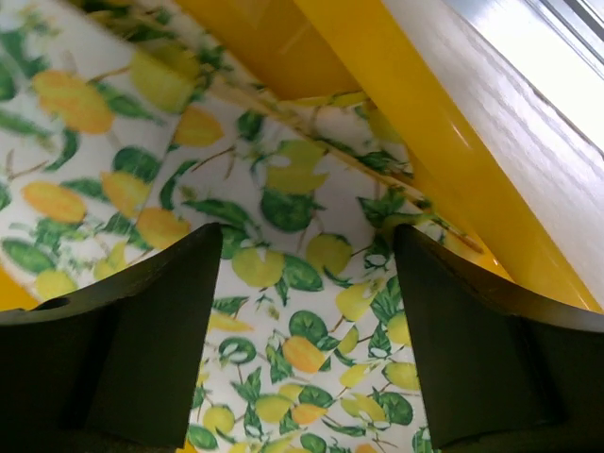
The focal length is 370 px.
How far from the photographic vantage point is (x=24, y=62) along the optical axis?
13.8 centimetres

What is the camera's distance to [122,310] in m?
0.076

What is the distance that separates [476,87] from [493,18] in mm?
25

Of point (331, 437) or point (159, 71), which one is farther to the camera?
point (331, 437)

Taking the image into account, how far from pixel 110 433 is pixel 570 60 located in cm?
19.4

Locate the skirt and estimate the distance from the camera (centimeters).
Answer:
[310,312], 17.6 centimeters

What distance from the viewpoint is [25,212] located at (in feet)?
0.544

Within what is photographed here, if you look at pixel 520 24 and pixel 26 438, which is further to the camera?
pixel 520 24

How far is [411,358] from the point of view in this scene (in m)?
0.187

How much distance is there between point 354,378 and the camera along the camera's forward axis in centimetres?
19.7

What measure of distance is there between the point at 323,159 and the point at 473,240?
0.074 metres

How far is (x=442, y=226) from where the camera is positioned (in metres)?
0.153

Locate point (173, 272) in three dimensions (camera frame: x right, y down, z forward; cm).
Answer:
(-3.5, 1.1, 10.2)

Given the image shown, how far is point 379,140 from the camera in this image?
0.141 metres

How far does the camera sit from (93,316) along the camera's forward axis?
6.7 cm

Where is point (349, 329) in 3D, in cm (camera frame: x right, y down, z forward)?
(2.5, 4.7, 17.9)

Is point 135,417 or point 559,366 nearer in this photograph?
point 559,366

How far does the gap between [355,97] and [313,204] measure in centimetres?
4.4
